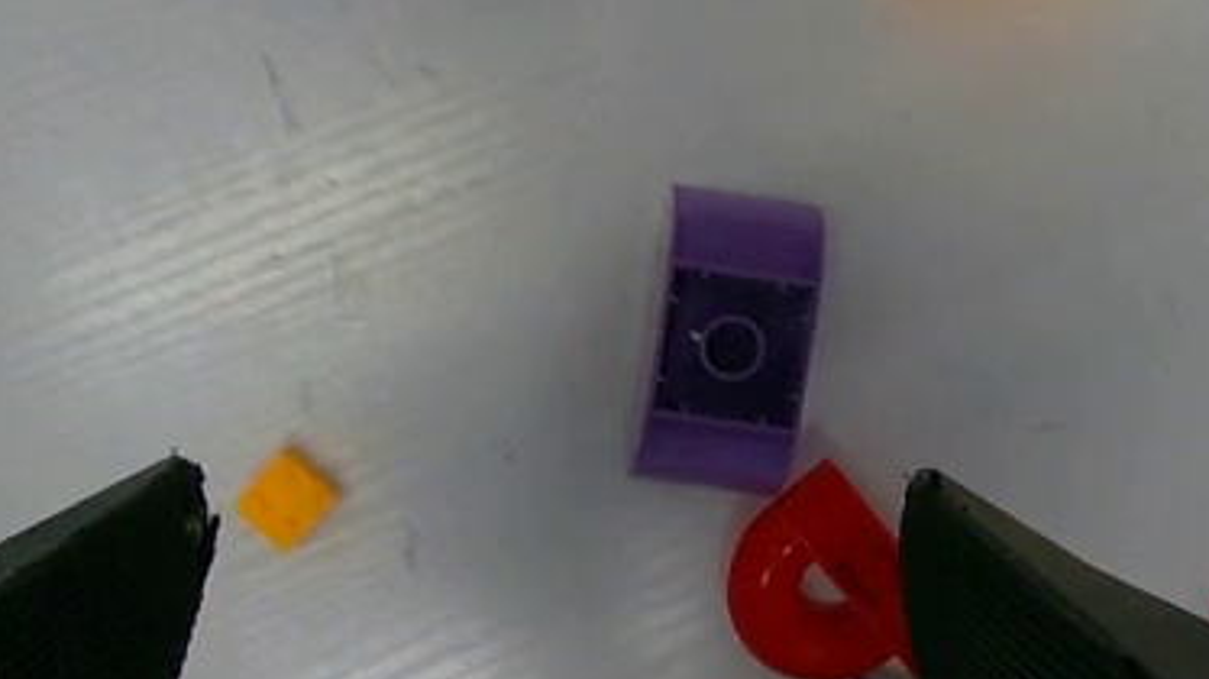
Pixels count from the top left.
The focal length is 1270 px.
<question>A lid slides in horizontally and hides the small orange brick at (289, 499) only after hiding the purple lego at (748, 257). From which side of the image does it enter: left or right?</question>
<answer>right</answer>
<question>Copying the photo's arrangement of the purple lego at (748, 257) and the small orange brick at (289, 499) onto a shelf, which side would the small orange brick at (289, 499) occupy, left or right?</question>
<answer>left</answer>
